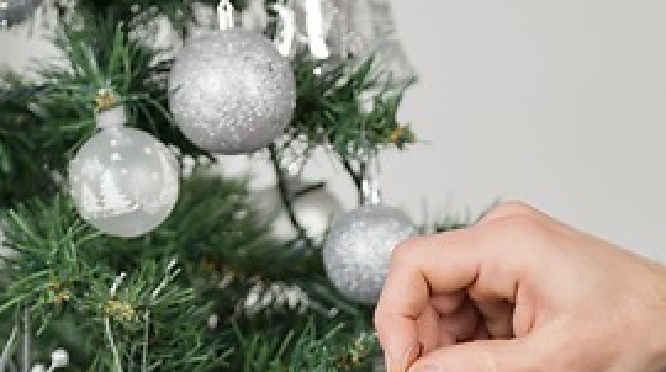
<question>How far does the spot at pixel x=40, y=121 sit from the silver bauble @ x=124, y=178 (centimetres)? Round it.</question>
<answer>Somewhere around 15 centimetres.</answer>
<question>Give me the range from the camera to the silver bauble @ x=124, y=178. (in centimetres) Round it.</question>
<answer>The silver bauble @ x=124, y=178 sits about 138 centimetres away.</answer>
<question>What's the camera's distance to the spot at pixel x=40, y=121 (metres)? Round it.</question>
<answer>1.50 metres from the camera.</answer>
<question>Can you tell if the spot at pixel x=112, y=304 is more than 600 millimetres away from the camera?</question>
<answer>yes</answer>
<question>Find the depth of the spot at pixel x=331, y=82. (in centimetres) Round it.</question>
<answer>The depth is 148 centimetres.</answer>
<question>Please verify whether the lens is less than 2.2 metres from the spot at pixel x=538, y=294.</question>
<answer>yes</answer>
